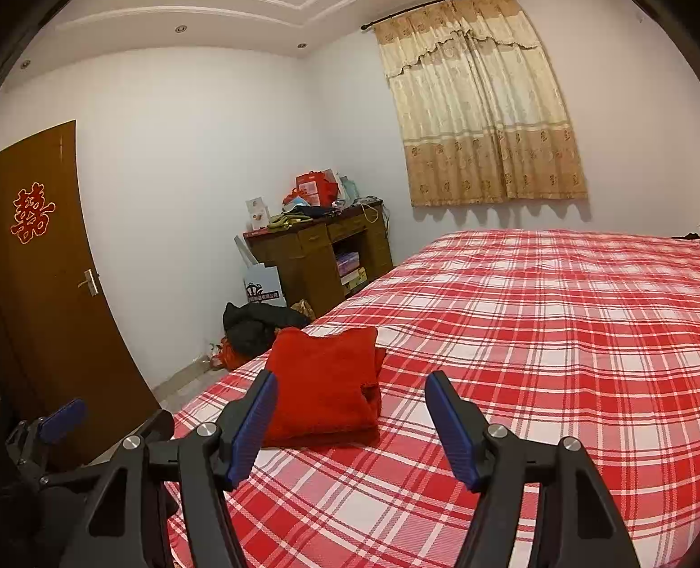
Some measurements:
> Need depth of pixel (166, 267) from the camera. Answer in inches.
Close to 60.1 in.
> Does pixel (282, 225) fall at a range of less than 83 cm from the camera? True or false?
false
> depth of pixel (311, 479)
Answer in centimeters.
The depth is 25.4 cm.
